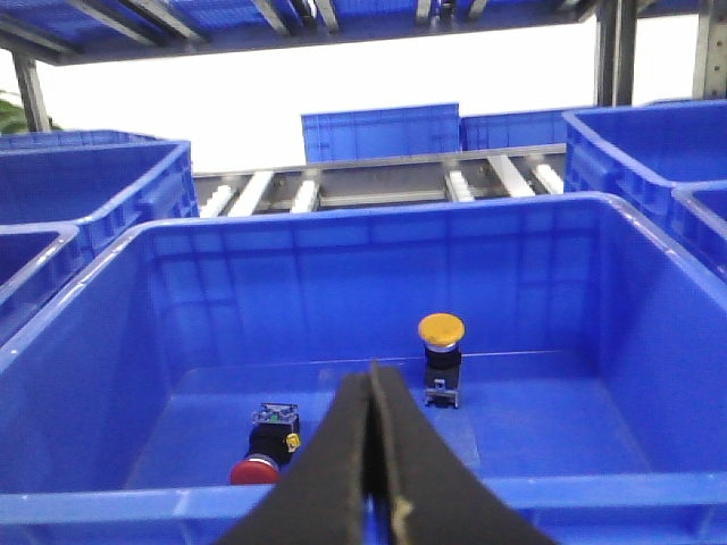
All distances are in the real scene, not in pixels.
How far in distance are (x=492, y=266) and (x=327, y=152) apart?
1.081 meters

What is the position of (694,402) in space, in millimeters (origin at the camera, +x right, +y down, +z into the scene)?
(209, 89, 353)

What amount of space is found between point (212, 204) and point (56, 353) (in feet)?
2.396

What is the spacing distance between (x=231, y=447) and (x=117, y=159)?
1.703 ft

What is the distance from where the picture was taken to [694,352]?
35.0 cm

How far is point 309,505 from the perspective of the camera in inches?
2.72

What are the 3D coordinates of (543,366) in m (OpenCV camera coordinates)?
(0.174, 0.101, 0.533)

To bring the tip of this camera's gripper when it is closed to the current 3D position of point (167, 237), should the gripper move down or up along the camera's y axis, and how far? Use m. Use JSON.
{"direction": "up", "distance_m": 0.052}

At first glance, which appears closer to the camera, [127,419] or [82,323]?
[82,323]

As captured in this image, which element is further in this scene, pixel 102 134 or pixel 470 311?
pixel 102 134

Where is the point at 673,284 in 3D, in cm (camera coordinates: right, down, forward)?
(20.6, 1.6, 37.2)

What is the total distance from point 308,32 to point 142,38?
559mm

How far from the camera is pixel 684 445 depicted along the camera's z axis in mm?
368

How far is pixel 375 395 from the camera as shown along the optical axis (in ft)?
0.327

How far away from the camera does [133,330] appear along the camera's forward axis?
47.1 cm

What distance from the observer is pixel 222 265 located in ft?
1.703

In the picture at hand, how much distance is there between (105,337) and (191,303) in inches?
4.67

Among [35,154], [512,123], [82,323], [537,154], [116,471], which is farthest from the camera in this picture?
[512,123]

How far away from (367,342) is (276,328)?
90 mm

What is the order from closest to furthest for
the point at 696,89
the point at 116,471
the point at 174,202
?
the point at 116,471, the point at 174,202, the point at 696,89

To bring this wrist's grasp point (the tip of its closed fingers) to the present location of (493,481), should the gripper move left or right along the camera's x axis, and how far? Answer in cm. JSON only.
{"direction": "right", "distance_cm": 4.9}

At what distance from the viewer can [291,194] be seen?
118.1 cm

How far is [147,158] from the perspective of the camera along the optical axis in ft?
2.668

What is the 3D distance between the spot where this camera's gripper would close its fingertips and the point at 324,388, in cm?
42.4

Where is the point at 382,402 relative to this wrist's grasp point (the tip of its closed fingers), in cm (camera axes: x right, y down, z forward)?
(0.1, -0.7, -2.0)

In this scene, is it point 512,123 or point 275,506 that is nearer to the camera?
point 275,506

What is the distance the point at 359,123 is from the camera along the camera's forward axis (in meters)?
1.510
